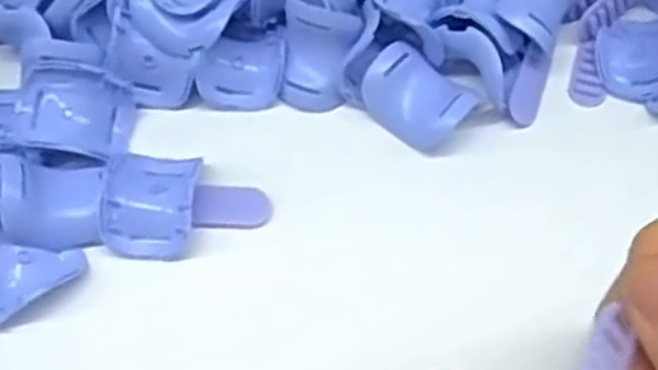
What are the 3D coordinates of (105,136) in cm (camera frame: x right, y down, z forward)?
(-7.9, -1.7, 32.3)

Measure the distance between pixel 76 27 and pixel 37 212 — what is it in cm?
7.3

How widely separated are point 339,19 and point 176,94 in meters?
0.066

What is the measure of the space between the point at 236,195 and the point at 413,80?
0.251 ft

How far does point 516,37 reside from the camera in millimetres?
323

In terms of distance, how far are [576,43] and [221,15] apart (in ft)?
0.450

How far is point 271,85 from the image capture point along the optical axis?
1.093ft

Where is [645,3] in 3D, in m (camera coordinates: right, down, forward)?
(0.128, -0.074, 0.347)

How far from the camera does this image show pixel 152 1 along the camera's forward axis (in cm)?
32.4

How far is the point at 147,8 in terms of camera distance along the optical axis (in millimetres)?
325

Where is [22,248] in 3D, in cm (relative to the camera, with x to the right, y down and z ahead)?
(-10.0, 2.1, 30.1)

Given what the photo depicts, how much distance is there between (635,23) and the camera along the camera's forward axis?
33.8 cm

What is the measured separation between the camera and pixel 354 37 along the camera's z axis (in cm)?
32.1

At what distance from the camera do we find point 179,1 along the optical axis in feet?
1.068

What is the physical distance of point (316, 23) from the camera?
320 mm

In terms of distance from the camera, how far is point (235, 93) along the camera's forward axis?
0.332 meters

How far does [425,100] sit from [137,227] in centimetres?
11.0
